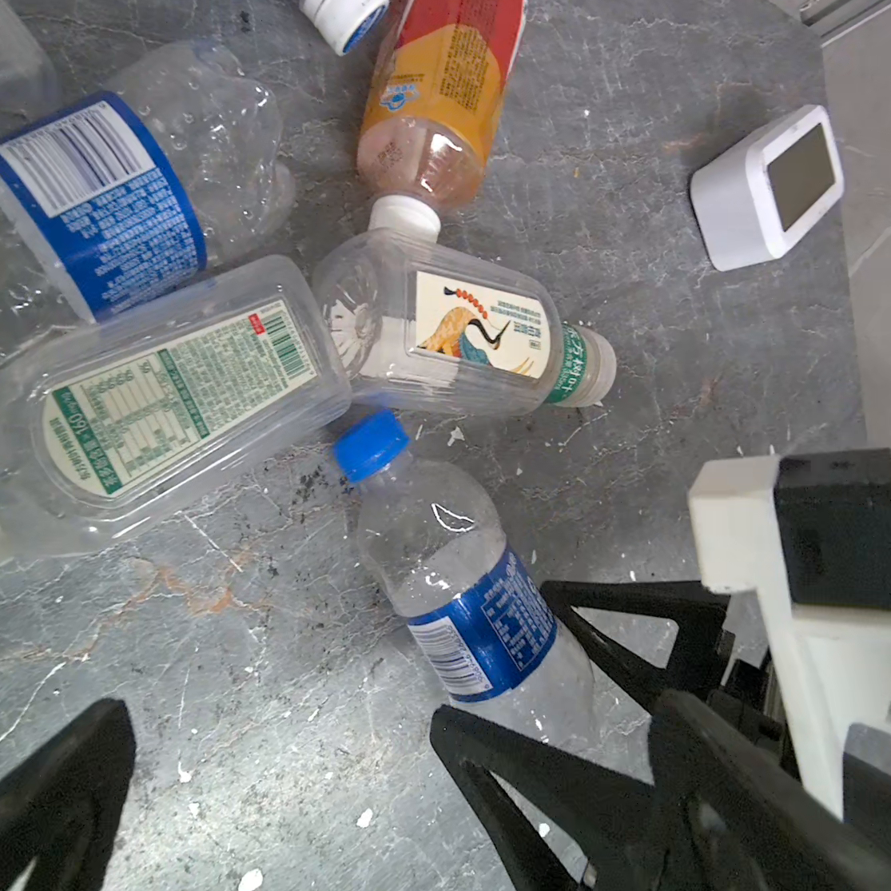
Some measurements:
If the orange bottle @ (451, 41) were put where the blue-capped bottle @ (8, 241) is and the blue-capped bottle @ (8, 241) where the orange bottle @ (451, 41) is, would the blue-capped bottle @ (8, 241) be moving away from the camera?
yes
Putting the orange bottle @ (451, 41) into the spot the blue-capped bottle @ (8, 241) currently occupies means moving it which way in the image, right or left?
left
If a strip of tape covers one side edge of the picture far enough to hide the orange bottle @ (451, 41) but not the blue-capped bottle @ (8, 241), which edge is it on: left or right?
right
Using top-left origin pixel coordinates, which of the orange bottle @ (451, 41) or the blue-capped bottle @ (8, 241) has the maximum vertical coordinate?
the blue-capped bottle
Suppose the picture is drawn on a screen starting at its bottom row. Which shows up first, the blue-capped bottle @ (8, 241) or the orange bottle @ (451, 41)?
the blue-capped bottle
